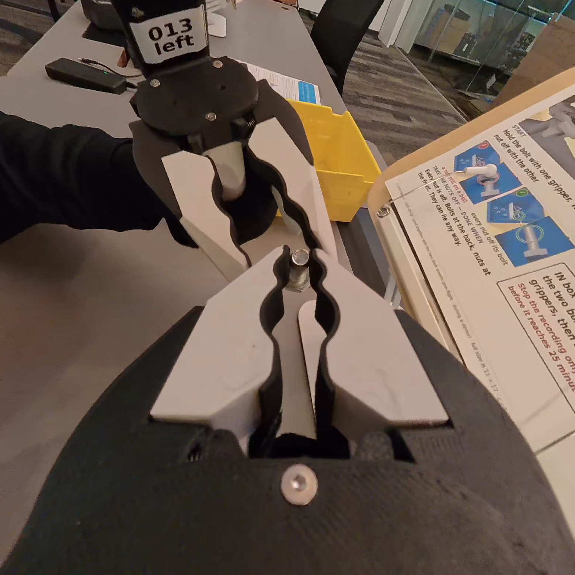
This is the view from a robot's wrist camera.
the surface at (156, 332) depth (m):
0.336
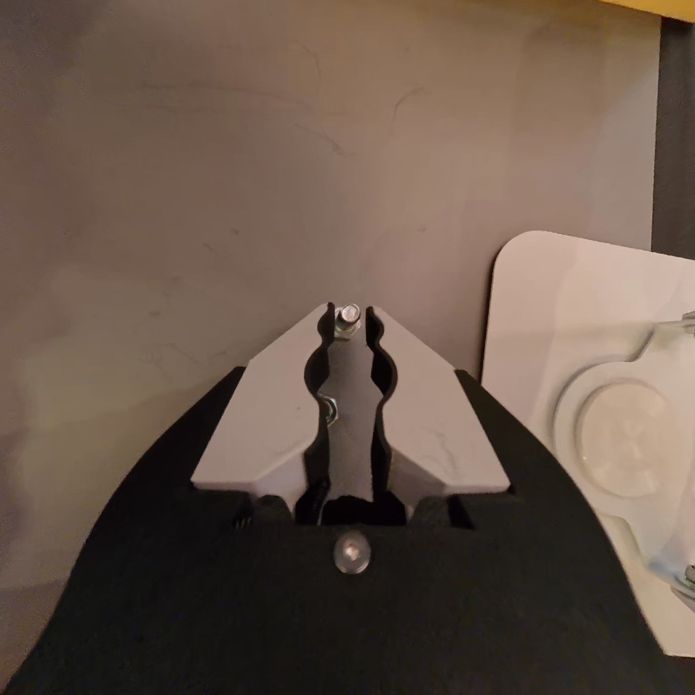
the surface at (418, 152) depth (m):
0.184
